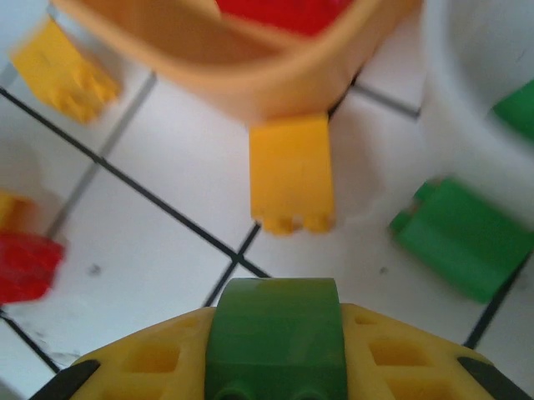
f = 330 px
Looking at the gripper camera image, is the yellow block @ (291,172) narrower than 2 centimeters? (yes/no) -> No
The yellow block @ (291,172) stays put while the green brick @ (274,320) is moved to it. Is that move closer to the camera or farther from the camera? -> Farther
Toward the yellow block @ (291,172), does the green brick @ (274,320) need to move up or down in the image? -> Up
